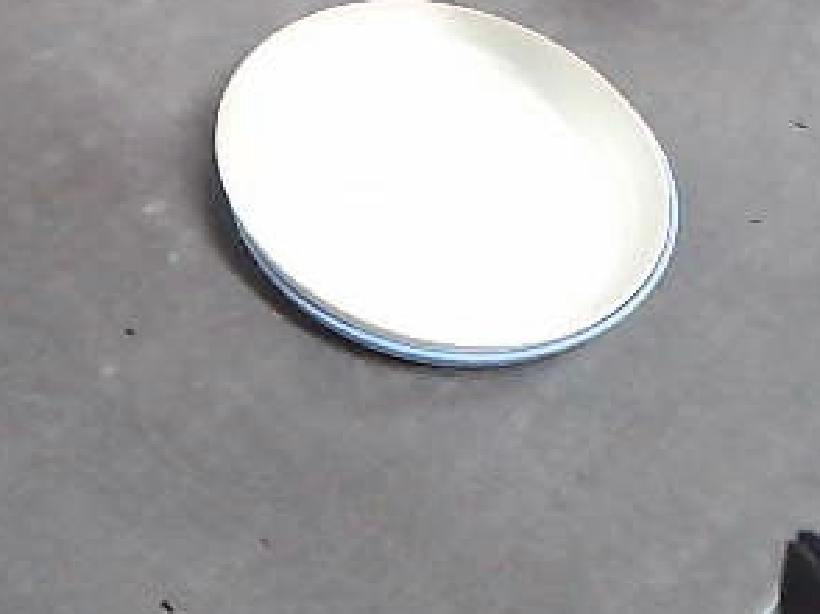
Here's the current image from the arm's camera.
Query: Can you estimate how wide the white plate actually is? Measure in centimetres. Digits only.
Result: 19.9
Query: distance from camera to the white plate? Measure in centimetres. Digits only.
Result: 57.8
